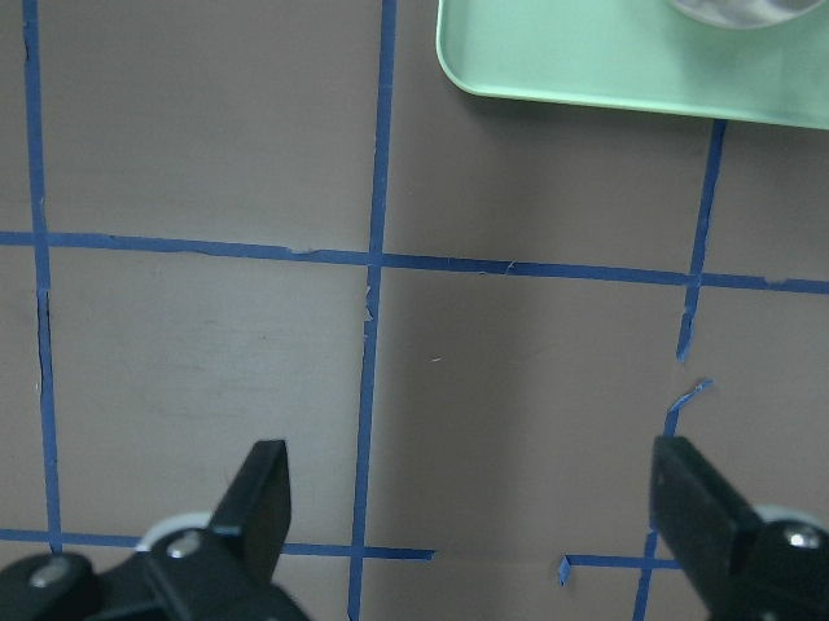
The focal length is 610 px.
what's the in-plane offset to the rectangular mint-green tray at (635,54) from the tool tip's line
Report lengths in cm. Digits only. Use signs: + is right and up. [+12.6, +15.6]
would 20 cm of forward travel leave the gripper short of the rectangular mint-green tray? Yes.
